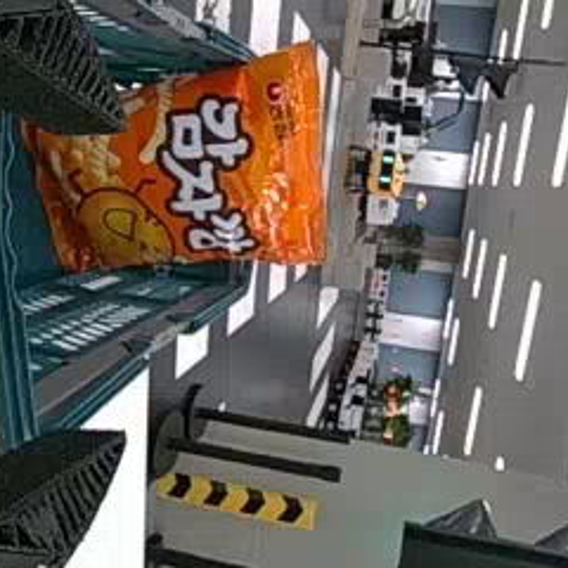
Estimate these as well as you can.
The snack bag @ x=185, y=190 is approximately 5.2 inches in width.
